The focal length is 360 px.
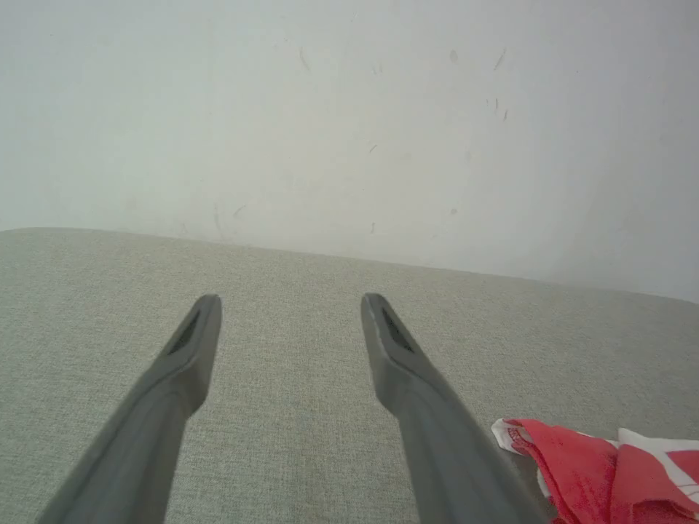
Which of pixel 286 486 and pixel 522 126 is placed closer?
pixel 286 486

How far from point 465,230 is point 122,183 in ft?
1.90

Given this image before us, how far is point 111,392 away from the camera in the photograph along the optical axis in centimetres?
22.3

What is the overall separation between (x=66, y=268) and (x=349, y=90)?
0.42m

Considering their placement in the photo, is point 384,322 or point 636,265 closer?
point 384,322

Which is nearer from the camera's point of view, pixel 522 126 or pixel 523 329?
pixel 523 329

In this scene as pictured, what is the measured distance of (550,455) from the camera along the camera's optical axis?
21.0cm

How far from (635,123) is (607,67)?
0.10 m

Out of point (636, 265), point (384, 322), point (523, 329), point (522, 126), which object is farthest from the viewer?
point (636, 265)

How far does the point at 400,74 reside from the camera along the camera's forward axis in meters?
0.50

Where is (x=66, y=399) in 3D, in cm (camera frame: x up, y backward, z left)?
(-9.0, -21.2, 18.4)

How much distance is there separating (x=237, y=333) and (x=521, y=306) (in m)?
0.31

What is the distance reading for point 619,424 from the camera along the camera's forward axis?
0.938ft

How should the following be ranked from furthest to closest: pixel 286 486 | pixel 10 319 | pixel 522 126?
1. pixel 522 126
2. pixel 10 319
3. pixel 286 486

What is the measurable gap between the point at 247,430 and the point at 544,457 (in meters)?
0.17

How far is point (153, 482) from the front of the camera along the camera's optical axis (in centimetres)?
5.7

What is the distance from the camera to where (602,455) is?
0.22 metres

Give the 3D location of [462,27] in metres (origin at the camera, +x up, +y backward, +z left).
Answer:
(0.308, -0.476, -0.147)

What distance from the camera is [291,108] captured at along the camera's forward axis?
1.672 feet

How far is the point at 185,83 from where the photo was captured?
0.48m

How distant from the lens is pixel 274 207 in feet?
1.93

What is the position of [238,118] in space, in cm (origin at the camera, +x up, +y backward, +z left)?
(21.2, -51.1, 16.4)

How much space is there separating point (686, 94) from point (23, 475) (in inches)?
33.27
